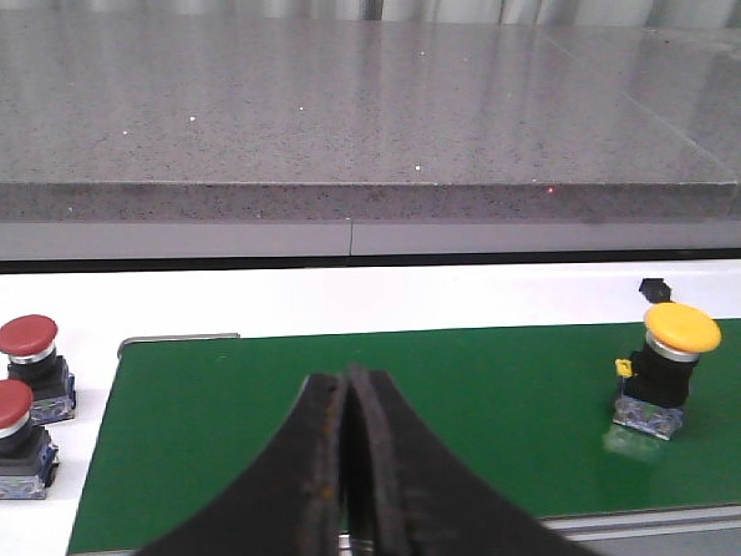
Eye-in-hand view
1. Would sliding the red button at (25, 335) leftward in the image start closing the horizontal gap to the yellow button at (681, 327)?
no
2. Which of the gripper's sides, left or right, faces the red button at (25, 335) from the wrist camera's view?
left
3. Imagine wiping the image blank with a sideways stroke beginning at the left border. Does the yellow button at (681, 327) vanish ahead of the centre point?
no
